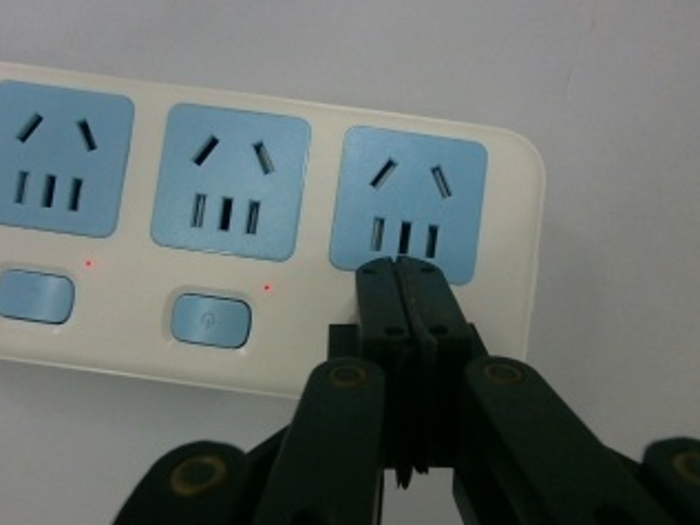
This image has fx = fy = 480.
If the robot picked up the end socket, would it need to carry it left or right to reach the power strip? Left.
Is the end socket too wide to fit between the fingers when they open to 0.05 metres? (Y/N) N.
